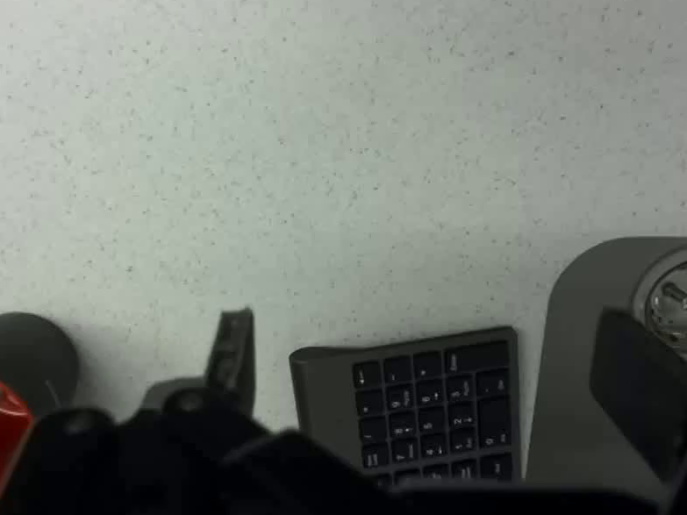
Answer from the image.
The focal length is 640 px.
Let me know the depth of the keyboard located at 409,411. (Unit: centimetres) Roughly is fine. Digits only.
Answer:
40
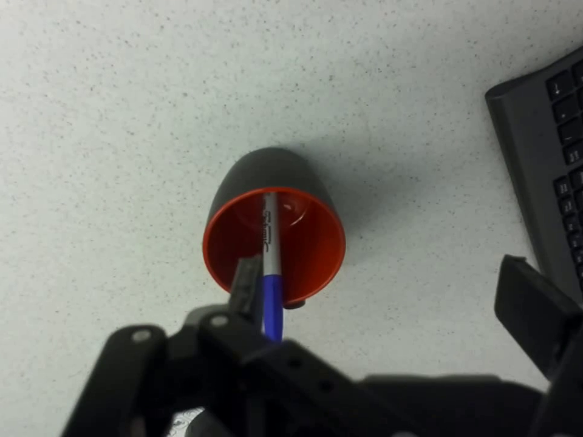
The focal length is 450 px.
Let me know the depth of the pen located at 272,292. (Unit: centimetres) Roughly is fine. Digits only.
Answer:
28
